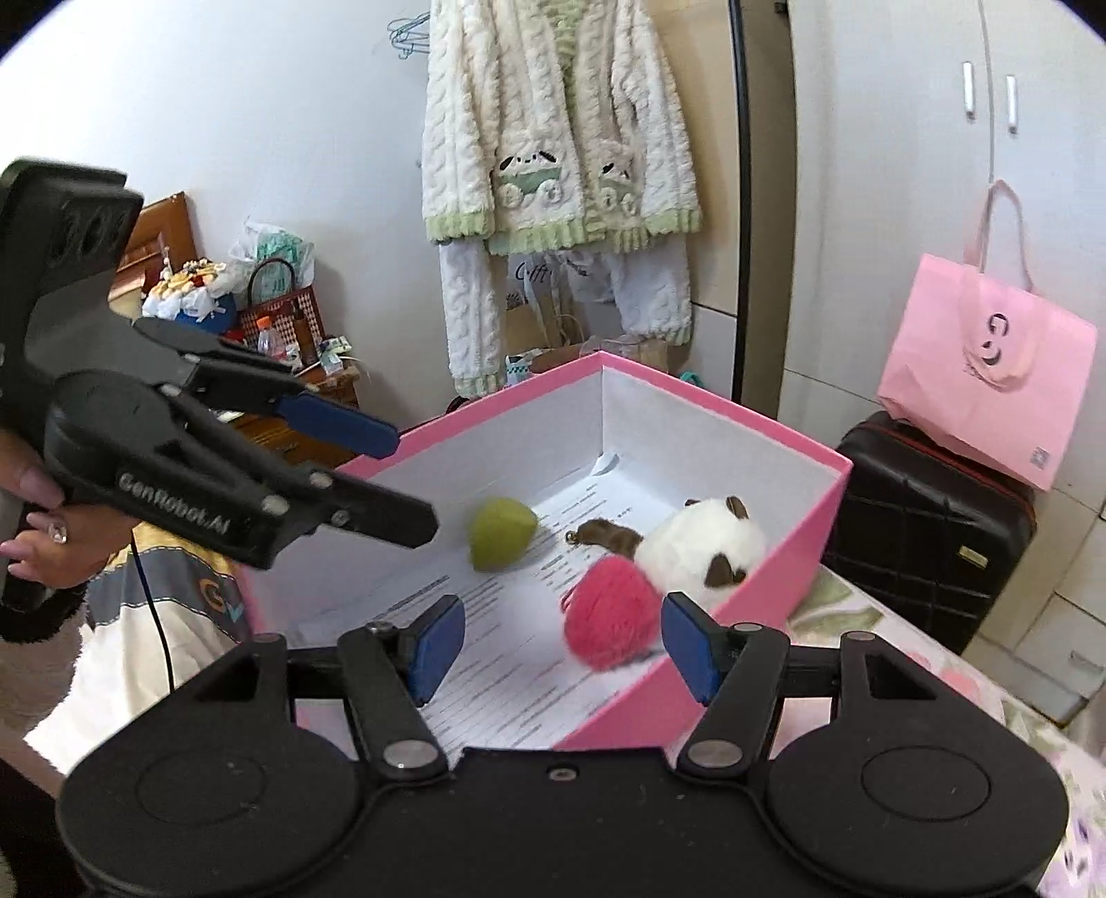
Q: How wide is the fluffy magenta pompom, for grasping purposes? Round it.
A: Just about 2 inches.
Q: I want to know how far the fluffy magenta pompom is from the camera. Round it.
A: The depth is 11 inches.
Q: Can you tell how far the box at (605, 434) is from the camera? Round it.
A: Roughly 16 inches.
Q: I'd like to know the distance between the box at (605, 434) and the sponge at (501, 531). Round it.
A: It's about 5 inches.
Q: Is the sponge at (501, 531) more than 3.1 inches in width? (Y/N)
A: N
